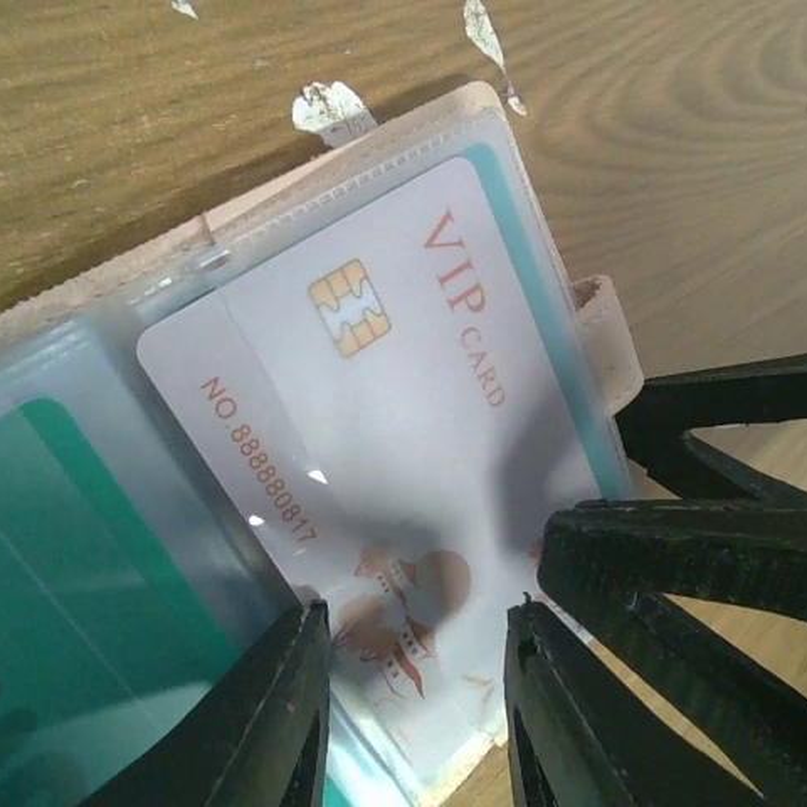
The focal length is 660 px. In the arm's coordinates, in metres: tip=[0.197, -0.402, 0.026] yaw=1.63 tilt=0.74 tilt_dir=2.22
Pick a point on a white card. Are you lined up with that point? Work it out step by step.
White card: at (363, 387)
Where the gripper would land if lowered straight down: (389, 632)
Error right in the image ≈ -0.006 m
Error up in the image ≈ 0.037 m
Image right, in the arm's axes = (cos(yaw), sin(yaw)) = (cos(1.63), sin(1.63)) = (-0.059, 0.998)
Image up, in the arm's axes = (-sin(yaw), cos(yaw)) = (-0.998, -0.059)
Move = error right × image right + error up × image up = -0.006 × (-0.059, 0.998) + 0.037 × (-0.998, -0.059) = (-0.037, -0.008) m
New position = tip + move = (0.197, -0.402) + (-0.037, -0.008) = (0.160, -0.410) m
Length of the move = √((-0.037)² + (-0.008)²) = 0.038 m
Lined up (within 0.02 m)? 0.038 ≥ 0.02, so no
